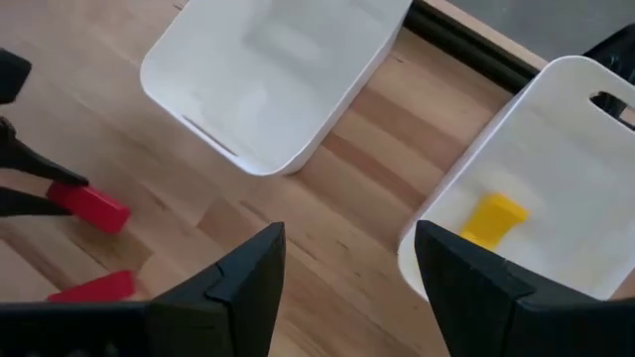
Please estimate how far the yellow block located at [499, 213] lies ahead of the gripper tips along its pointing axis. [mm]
Around 146 millimetres forward.

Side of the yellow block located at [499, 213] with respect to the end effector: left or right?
I'm going with right.

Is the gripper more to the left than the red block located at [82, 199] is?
Nope

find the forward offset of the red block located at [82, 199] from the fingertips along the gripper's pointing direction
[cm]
17.9 centimetres forward.

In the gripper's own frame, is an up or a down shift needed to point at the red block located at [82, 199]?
In the tool frame, pointing straight at the red block located at [82, 199] requires the gripper to move down.

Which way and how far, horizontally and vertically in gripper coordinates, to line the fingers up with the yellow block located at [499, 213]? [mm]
The gripper should go 137 millimetres right and 65 millimetres down.

